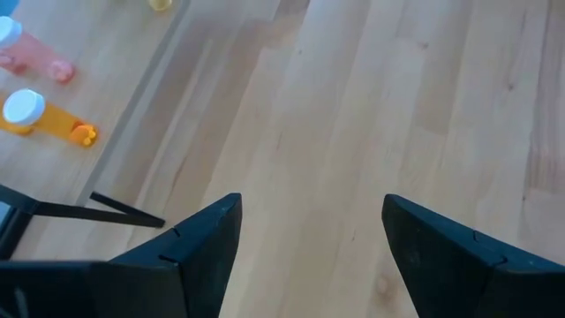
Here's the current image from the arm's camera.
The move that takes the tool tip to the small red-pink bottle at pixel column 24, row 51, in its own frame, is 24 centimeters left, 6 centimeters up and 16 centimeters forward.
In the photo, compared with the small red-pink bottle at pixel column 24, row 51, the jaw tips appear lower.
